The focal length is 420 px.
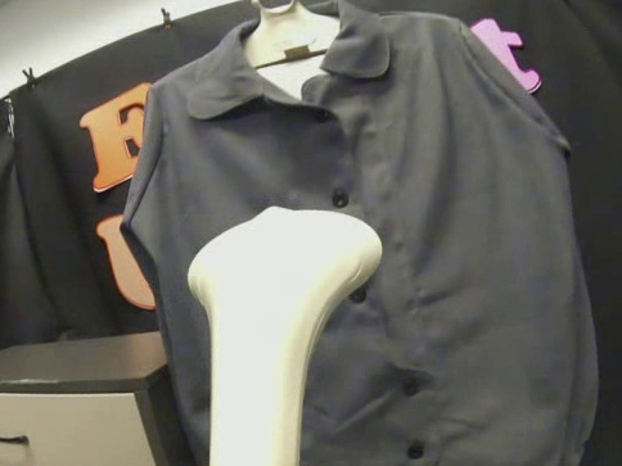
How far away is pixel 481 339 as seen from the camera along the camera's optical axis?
1.138 feet

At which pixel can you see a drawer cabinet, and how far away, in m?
(49,440), 0.399 m

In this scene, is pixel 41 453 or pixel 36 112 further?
pixel 36 112

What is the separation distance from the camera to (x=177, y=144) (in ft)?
1.48

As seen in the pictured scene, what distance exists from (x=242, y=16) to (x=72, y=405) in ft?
4.32

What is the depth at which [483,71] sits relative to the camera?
393 mm

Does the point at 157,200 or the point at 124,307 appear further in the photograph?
the point at 124,307

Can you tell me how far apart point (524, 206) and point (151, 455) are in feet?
1.61

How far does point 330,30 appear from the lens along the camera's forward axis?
463 millimetres

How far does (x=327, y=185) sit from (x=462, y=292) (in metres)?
0.17

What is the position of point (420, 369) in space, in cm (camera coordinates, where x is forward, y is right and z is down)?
(34.8, 10.1, 13.4)

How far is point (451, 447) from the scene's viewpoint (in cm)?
32.8

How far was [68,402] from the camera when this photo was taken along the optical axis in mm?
393

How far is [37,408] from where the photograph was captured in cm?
40.0

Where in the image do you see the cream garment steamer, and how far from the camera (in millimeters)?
(261, 402), 123 millimeters

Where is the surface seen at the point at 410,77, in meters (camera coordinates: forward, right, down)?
(0.420, 0.111, -0.195)

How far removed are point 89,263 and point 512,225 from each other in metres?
1.23

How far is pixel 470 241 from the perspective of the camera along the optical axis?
370 mm
